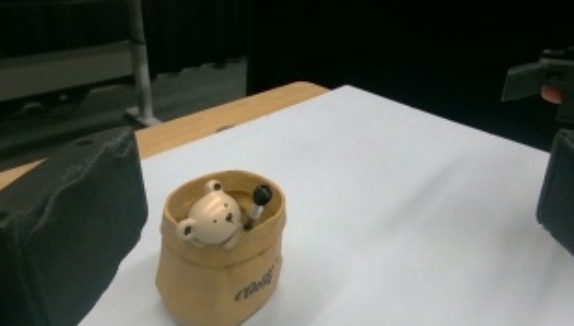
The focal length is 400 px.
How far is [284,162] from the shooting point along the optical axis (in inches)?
18.13

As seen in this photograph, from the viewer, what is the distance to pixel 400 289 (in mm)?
306

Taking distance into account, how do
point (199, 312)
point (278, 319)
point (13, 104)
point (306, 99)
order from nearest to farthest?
point (199, 312) < point (278, 319) < point (306, 99) < point (13, 104)

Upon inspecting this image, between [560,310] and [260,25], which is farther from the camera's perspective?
[260,25]

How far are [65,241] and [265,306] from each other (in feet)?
0.779

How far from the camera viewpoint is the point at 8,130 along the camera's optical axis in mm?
1833

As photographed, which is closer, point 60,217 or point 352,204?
point 60,217

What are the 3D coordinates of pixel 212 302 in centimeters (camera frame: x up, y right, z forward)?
(-8.4, -4.4, 24.5)

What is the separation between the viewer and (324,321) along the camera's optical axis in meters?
0.277

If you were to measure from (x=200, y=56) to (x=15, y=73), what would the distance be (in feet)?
4.033

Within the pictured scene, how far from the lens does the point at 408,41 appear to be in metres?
1.058

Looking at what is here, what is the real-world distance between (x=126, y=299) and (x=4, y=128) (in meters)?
1.939

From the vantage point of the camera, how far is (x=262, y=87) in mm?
1598

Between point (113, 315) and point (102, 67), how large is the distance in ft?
5.562

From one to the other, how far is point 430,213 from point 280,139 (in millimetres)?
206

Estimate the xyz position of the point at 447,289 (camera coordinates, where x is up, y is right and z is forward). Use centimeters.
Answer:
(-9.9, 12.5, 30.6)

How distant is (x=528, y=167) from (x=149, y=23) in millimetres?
2210

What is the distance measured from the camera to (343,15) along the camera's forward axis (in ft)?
4.017

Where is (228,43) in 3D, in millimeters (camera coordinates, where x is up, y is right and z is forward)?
(808, -388, 2734)

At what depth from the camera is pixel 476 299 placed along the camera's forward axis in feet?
0.984

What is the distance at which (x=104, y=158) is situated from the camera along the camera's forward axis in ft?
0.254

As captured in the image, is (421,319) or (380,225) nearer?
(421,319)

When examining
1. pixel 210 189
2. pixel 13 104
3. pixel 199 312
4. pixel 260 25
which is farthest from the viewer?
pixel 13 104
